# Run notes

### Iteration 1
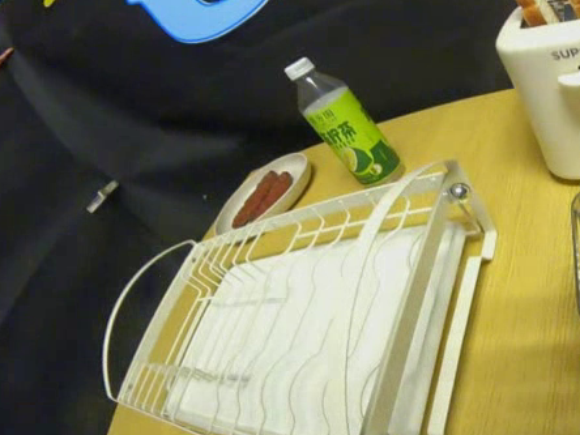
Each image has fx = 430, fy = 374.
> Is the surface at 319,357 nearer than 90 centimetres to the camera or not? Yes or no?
Yes

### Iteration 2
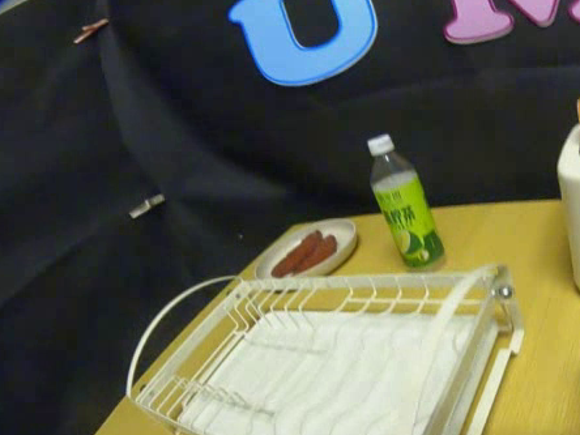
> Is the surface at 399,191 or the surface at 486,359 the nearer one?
The surface at 486,359
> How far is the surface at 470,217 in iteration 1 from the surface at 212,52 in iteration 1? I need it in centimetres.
~67.7 centimetres
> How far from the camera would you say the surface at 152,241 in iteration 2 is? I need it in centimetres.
~115.0 centimetres

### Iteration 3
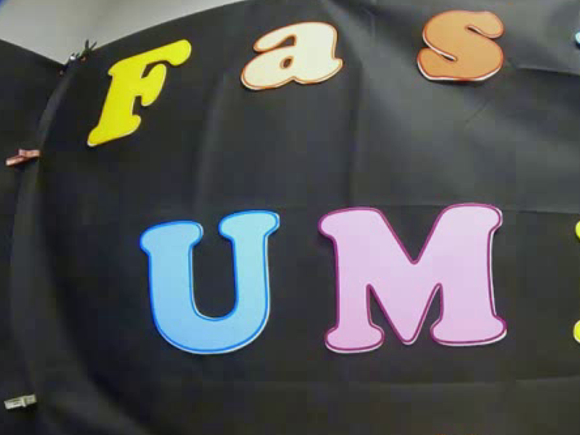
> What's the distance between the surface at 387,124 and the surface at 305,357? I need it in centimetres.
~55.2 centimetres
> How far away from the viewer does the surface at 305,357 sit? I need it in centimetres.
~79.1 centimetres
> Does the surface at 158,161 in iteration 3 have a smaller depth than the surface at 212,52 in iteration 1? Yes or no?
No
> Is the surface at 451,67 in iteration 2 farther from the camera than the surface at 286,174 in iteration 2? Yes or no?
No
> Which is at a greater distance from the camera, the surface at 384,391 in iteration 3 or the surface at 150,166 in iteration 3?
The surface at 150,166 in iteration 3
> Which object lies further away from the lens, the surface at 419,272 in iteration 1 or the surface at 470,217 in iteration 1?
The surface at 470,217 in iteration 1
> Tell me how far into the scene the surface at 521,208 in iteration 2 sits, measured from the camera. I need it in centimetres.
~58.8 centimetres
